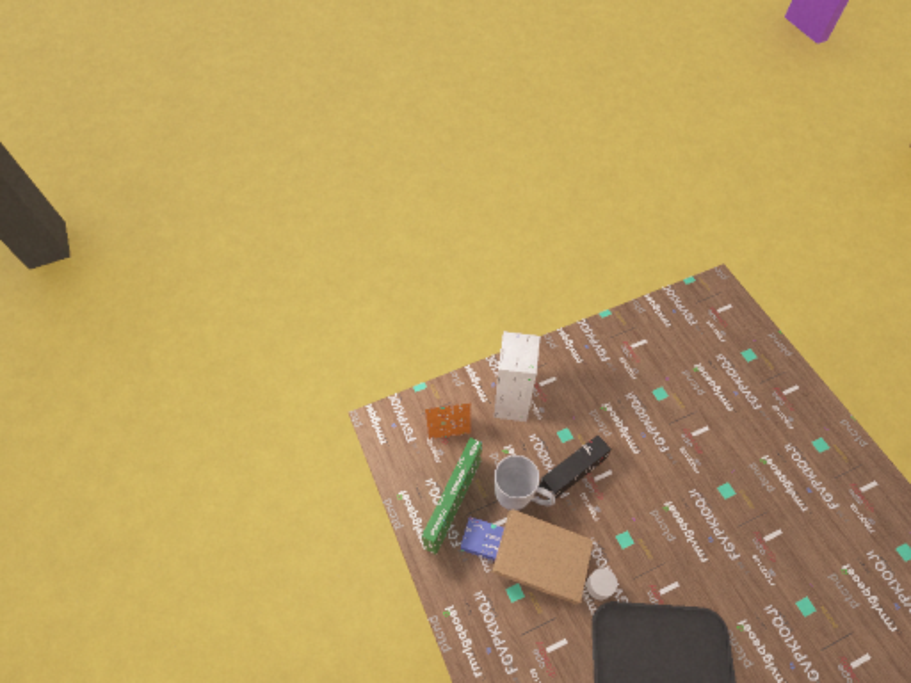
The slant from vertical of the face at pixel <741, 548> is 90°.
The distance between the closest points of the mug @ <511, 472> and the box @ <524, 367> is 11.0 centimeters.
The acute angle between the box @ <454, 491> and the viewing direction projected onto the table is 27°.
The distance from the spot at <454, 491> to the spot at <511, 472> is 14.1 centimeters.
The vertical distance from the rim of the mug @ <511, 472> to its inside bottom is 9.1 centimeters.
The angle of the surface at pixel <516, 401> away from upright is 0°.
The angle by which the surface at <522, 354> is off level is 0°.
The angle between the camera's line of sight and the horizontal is 59°.
